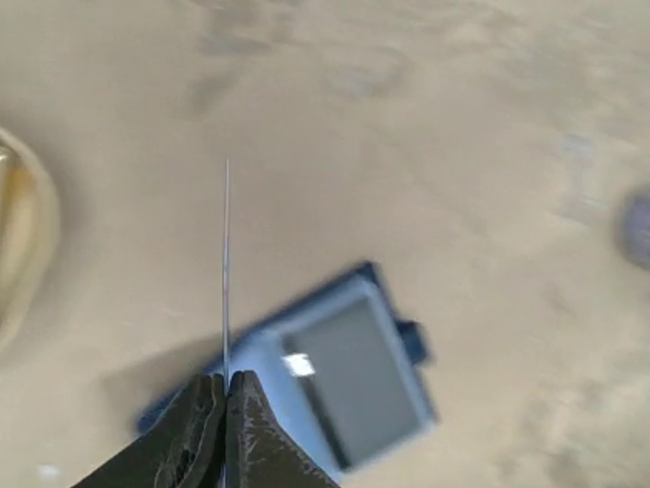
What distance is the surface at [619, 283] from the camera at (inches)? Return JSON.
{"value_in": 17.9}

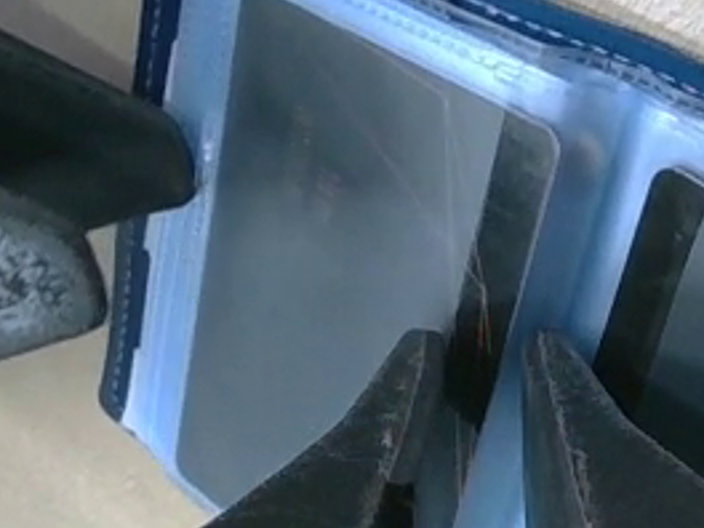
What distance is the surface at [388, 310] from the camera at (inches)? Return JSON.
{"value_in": 6.3}

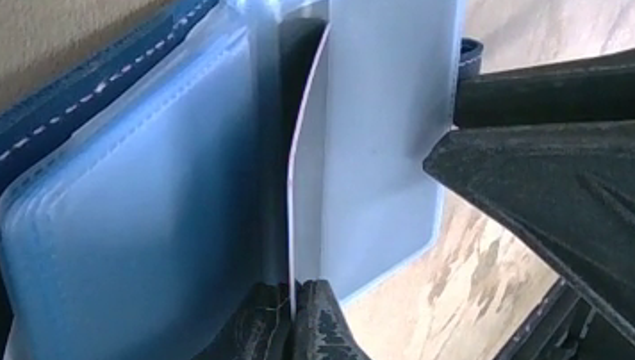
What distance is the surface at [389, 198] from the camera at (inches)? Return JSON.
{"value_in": 7.6}

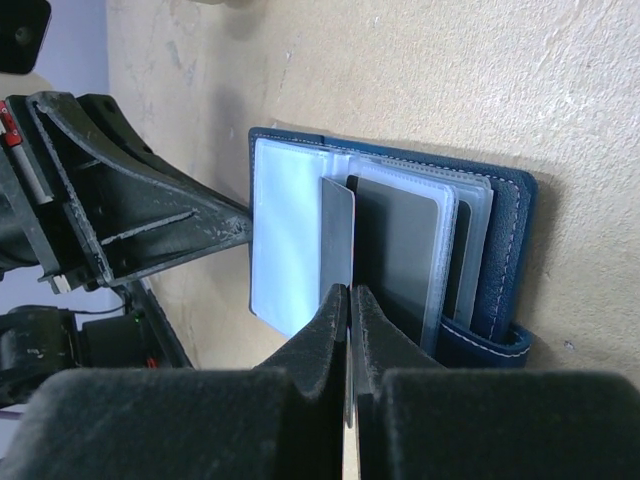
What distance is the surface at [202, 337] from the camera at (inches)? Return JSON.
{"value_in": 14.6}

